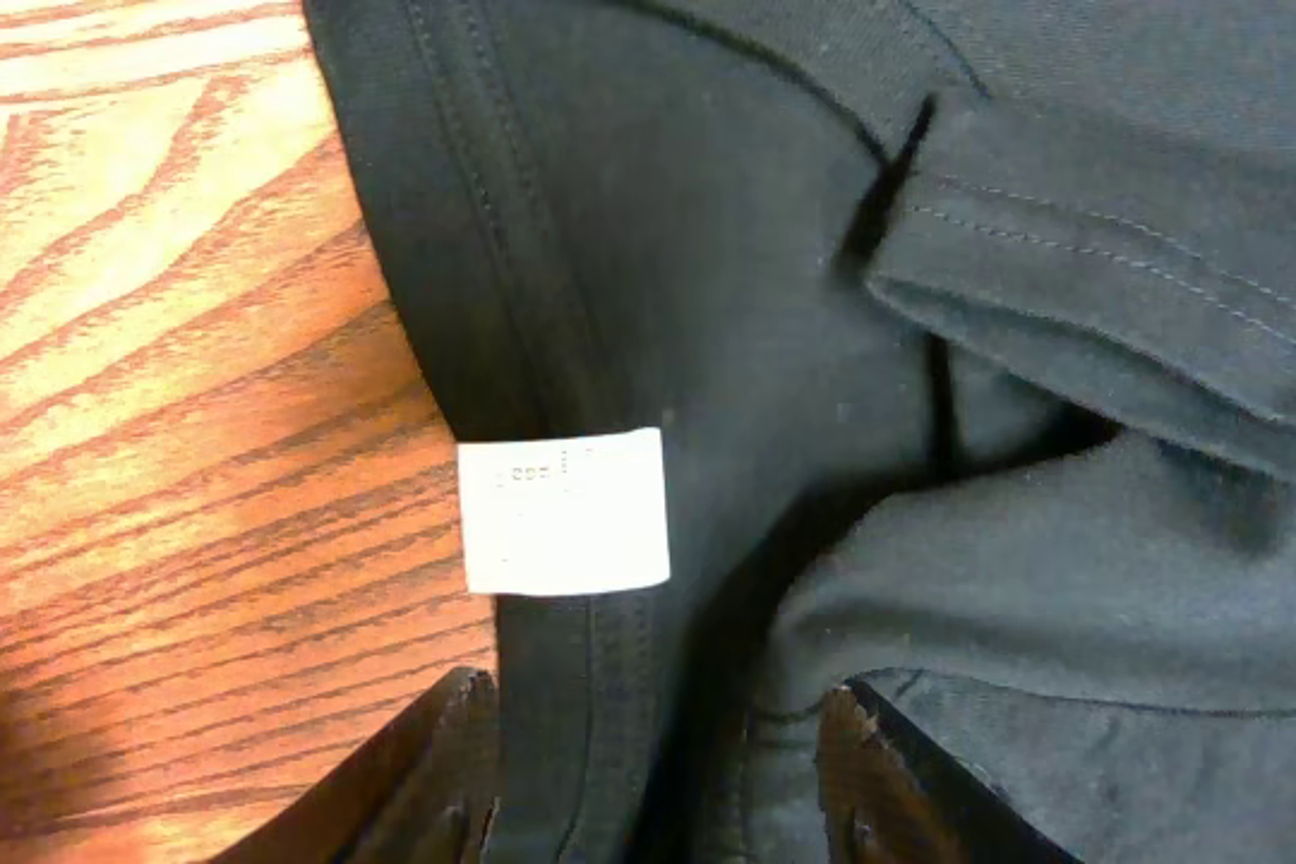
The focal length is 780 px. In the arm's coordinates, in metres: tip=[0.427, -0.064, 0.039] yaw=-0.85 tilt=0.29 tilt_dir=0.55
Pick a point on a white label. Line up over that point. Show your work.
White label: pixel (565, 510)
Spot straight below the gripper: (648, 594)
Offset right in the image ~ -0.014 m
Offset up in the image ~ 0.015 m
Image right, in the arm's axes = (cos(yaw), sin(yaw)) = (cos(-0.85), sin(-0.85)) = (0.660, -0.751)
Image up, in the arm's axes = (-sin(yaw), cos(yaw)) = (0.751, 0.660)
Move = offset right * image right + offset up * image up = -0.014 * (0.660, -0.751) + 0.015 * (0.751, 0.660) = (0.002, 0.020) m
New position = tip + move = (0.427, -0.064) + (0.002, 0.020) = (0.429, -0.044) m
Distance to move = sqrt(0.002**2 + 0.020**2) = 0.02010 m
Lined up to begin with (within 0.02 m)? 0.02010 >= 0.02, so no
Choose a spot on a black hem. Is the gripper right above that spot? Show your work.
Black hem: pixel (594, 697)
Spot straight below the gripper: (648, 594)
Offset right in the image ~ -0.010 m
Offset up in the image ~ -0.019 m
Image right, in the arm's axes = (cos(yaw), sin(yaw)) = (cos(-0.85), sin(-0.85)) = (0.660, -0.751)
Image up, in the arm's axes = (-sin(yaw), cos(yaw)) = (0.751, 0.660)
Move = offset right * image right + offset up * image up = -0.010 * (0.660, -0.751) + (-0.019) * (0.751, 0.660) = (-0.021, -0.005) m
New position = tip + move = (0.427, -0.064) + (-0.021, -0.005) = (0.406, -0.069) m
Distance to move = sqrt((-0.021)**2 + (-0.005)**2) = 0.022 m
Lined up (within 0.02 m)? 0.022 >= 0.02, so no
